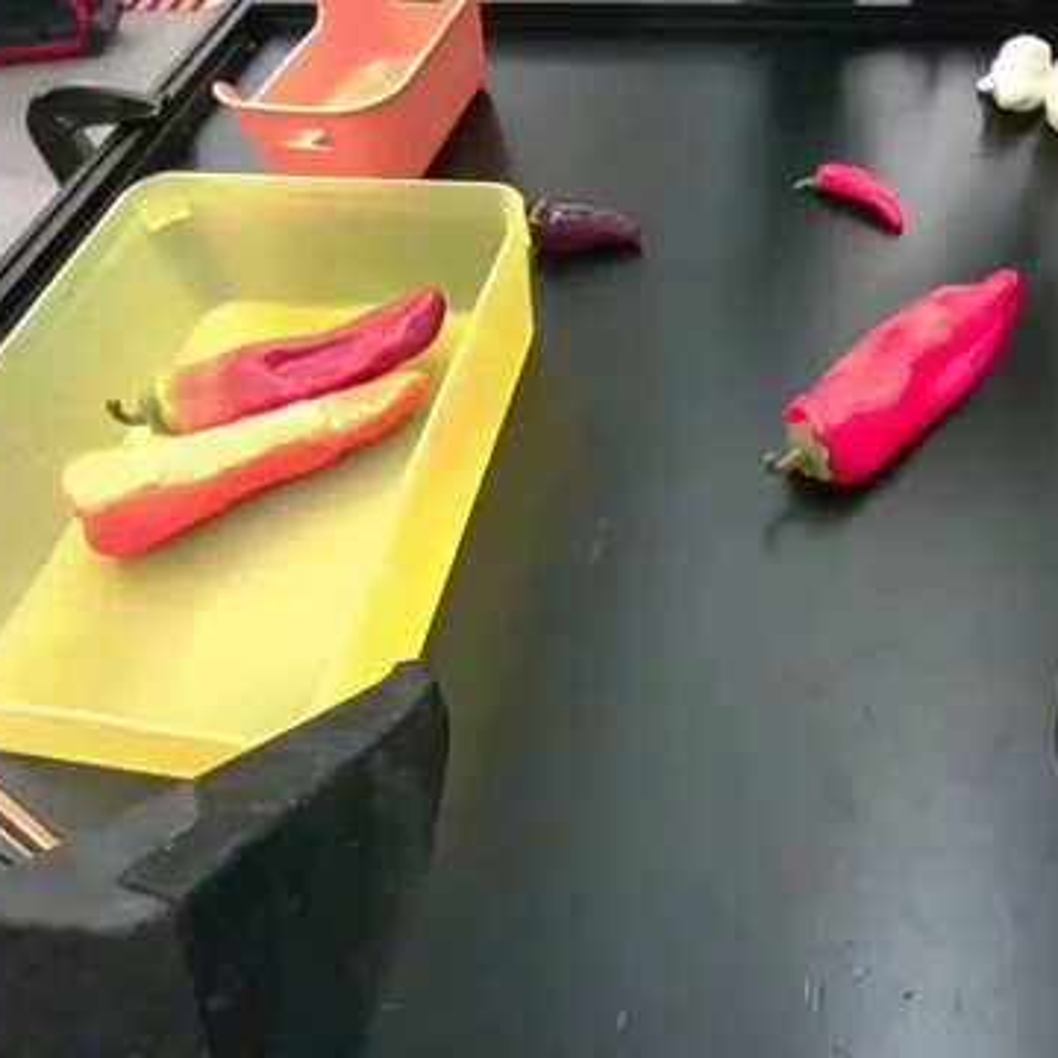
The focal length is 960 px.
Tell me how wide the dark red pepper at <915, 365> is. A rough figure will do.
4 centimetres wide.
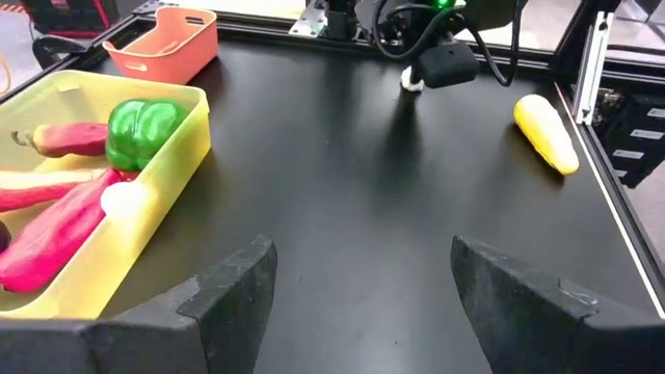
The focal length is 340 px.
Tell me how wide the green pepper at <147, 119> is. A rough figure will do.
8 centimetres wide.
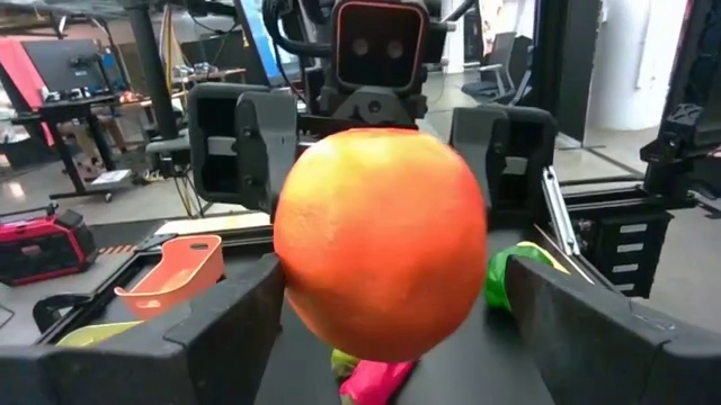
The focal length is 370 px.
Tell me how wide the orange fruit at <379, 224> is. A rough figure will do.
6 centimetres wide.
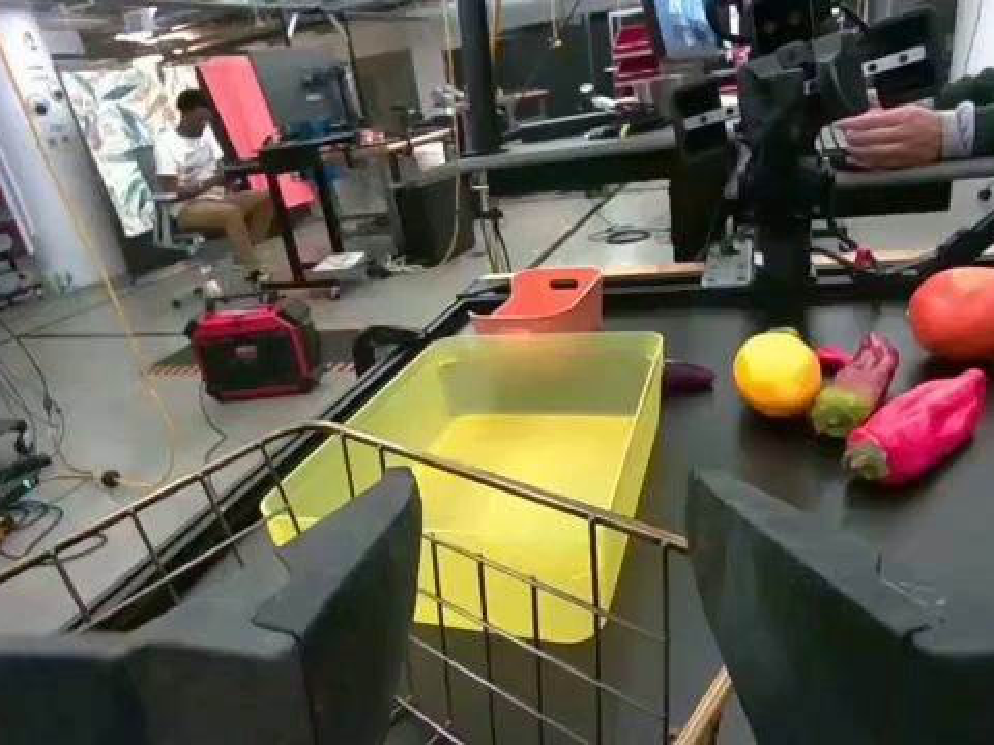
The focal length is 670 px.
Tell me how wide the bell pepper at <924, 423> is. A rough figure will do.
4 centimetres wide.
